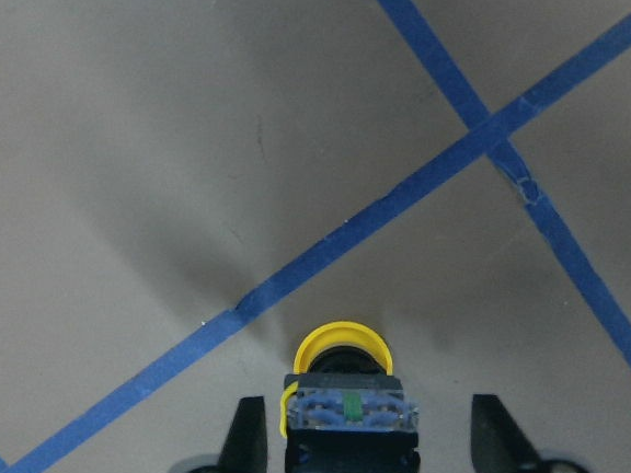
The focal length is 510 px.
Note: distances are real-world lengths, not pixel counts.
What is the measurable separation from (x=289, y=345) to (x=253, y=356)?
16 mm

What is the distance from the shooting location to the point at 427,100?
0.628 ft

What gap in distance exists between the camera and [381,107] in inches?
7.59

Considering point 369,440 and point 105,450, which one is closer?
point 369,440

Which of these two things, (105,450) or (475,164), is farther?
(105,450)

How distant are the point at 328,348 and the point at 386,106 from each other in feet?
0.320

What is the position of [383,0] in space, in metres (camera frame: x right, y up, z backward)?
(0.025, 0.086, -0.185)

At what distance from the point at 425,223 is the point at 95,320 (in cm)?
13.9

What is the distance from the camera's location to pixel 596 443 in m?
0.217

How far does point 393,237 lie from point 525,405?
9.3 cm

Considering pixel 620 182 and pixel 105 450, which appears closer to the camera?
pixel 620 182

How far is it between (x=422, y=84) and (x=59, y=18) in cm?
13.5

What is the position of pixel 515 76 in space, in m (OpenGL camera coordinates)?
(0.075, 0.060, -0.189)

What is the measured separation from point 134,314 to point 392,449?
0.397 ft

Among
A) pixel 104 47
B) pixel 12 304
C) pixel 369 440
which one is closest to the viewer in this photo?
pixel 369 440

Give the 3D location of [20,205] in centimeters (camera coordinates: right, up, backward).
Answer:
(-11.5, 1.2, -20.4)

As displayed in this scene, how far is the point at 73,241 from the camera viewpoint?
206 mm

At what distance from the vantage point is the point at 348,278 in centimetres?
20.5

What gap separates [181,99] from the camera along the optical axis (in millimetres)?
195

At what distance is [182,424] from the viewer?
221mm

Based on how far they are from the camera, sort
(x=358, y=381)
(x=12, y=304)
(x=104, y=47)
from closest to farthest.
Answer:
1. (x=358, y=381)
2. (x=104, y=47)
3. (x=12, y=304)

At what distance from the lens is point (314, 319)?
8.25 inches

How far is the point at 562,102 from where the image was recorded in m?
0.190
